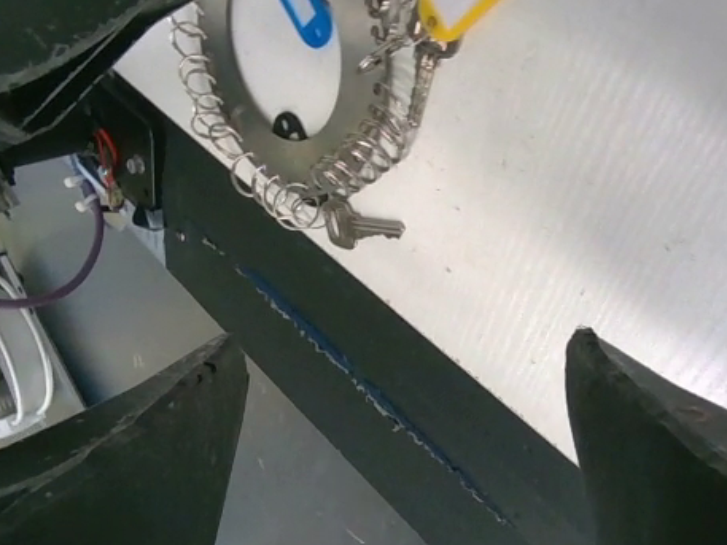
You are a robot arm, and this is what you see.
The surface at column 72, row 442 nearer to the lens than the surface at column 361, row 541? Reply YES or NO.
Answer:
YES
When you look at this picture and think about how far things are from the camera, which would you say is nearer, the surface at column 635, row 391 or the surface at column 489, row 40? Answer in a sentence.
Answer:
That's the surface at column 635, row 391.
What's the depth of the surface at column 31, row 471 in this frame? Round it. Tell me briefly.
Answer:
Looks like 8 cm.
